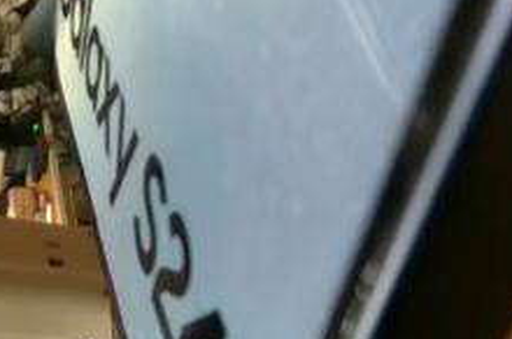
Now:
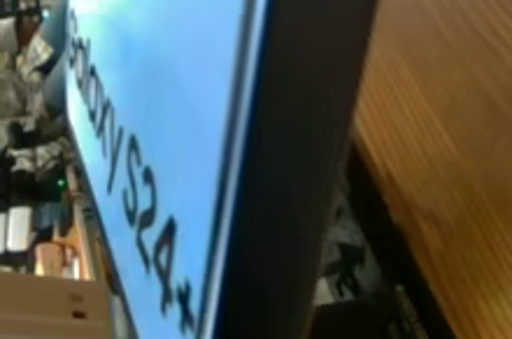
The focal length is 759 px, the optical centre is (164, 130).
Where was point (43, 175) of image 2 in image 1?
[18, 118]
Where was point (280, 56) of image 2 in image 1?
moved
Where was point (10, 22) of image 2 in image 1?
out of view
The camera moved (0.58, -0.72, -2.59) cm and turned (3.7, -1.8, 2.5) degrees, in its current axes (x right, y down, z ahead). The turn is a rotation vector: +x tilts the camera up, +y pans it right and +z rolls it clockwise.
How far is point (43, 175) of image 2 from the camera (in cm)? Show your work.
In image 1: (18, 118)
Lens distortion: small
Corrected for the turn = (18, 118) rotated by (-3.7, 1.8, -2.5) degrees = (43, 173)
Disparity in y = 173 - 175 = -2 px, too small to triangulate
Depth by eye: about 186.5 cm
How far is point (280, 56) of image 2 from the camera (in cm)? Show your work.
In image 1: it moved, so can't triangulate
Depth by eye: about 4.5 cm
